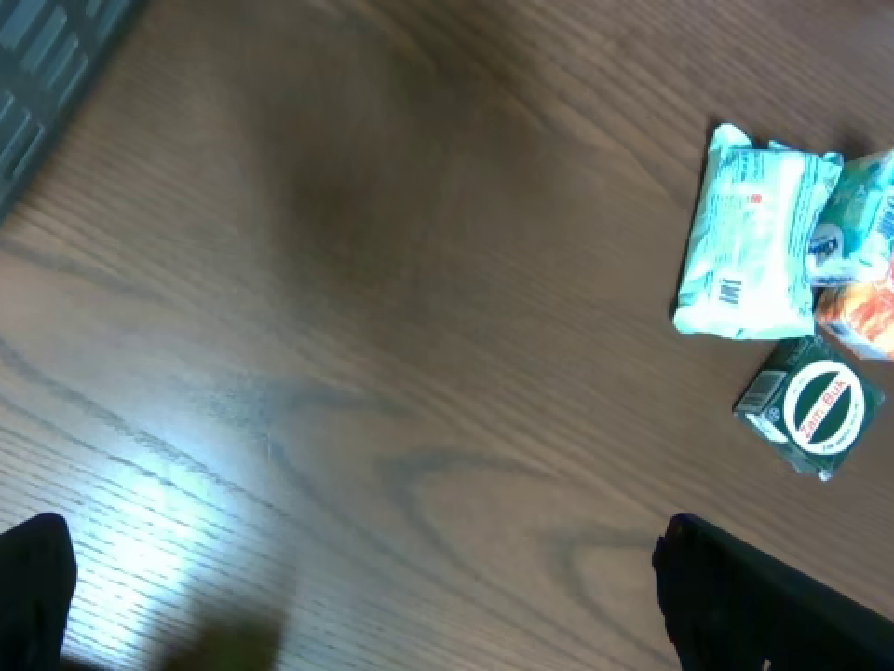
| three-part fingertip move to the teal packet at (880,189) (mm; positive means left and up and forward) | (-286, 0, 263) |
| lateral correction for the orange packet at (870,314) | right |
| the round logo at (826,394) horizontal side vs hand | right |
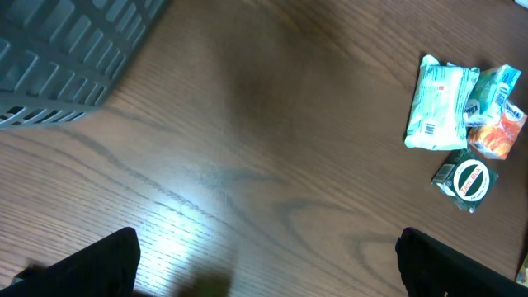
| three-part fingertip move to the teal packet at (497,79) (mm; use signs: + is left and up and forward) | (-289, 5, 265) |
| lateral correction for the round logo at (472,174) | right |
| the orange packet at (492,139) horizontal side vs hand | right |
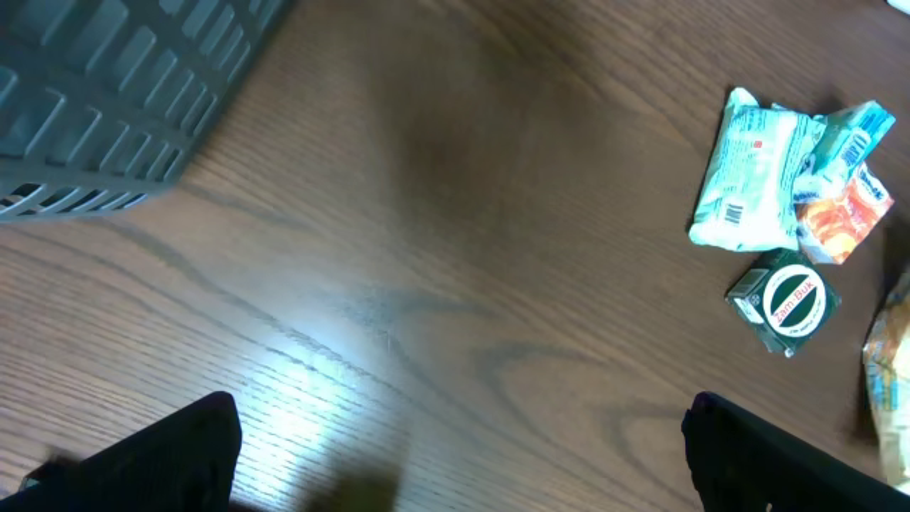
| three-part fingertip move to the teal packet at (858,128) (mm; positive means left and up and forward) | (-288, 10, 268) |
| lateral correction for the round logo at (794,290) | right |
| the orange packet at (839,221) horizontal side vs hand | right |
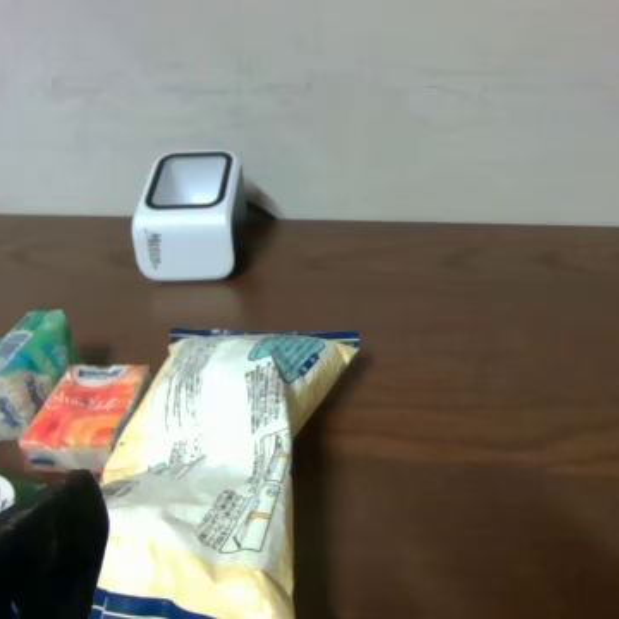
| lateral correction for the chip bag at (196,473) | left |
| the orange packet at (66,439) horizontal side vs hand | left |
